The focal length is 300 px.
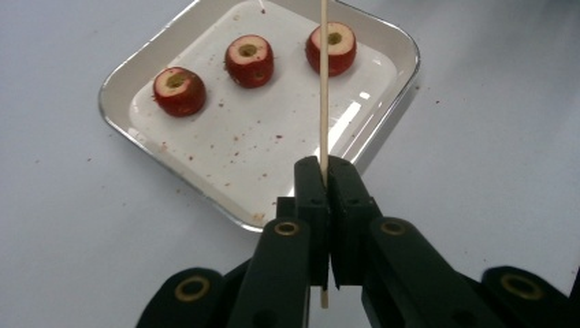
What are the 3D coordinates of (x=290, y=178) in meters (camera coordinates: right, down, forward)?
(0.000, 0.008, 0.161)

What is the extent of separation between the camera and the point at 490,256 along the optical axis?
0.14 m

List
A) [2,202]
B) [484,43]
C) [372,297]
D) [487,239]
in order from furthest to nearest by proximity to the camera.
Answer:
[484,43] → [2,202] → [487,239] → [372,297]

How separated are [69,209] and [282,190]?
11.9 cm

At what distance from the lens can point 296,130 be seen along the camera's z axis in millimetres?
173

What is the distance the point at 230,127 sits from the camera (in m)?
0.18

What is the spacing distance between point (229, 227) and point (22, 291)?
0.11 metres

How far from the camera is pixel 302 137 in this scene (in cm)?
17.1

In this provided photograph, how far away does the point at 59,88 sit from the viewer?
200 mm

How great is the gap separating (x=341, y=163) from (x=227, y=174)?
87 millimetres

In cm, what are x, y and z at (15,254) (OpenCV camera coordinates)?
(-14.4, 4.8, 15.5)

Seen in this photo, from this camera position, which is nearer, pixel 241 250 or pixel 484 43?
pixel 241 250

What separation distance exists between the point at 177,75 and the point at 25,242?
12.1cm

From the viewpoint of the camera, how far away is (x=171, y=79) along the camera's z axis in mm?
173

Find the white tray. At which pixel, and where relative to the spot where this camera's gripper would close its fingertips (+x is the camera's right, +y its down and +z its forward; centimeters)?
(393, 103), offset (4.6, -4.0, 4.6)

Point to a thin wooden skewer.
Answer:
(324, 82)

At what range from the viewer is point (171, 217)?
0.16 metres

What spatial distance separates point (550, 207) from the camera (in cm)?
14.9

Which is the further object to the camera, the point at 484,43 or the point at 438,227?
the point at 484,43
